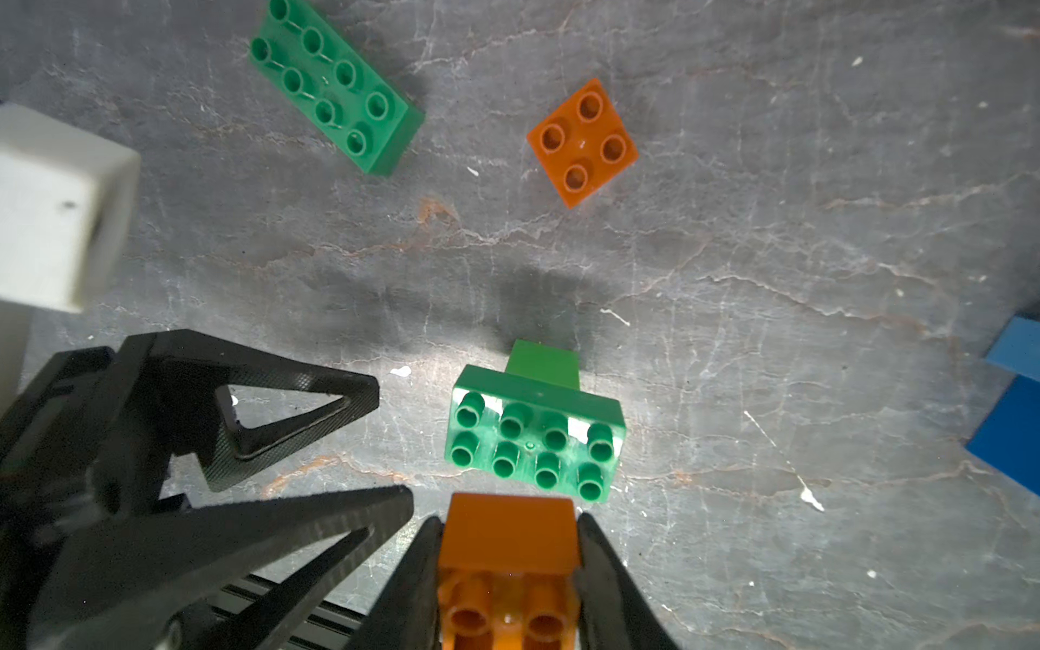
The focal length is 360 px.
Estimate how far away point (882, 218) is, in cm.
14.7
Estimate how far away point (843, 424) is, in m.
0.172
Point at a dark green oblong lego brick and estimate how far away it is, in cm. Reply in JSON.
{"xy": [363, 114], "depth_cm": 14.7}
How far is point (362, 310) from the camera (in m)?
0.193
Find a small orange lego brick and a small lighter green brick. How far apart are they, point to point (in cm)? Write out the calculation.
Small orange lego brick: pixel (583, 145), depth ~ 13.8 cm
Small lighter green brick: pixel (536, 431), depth ~ 12.9 cm
Difference across the image ~ 10.1 cm
Depth difference = 13.8 - 12.9 = 0.9 cm
Distance = sqrt(difference across the image**2 + depth difference**2) = sqrt(10.1**2 + 0.9**2) = 10.1 cm
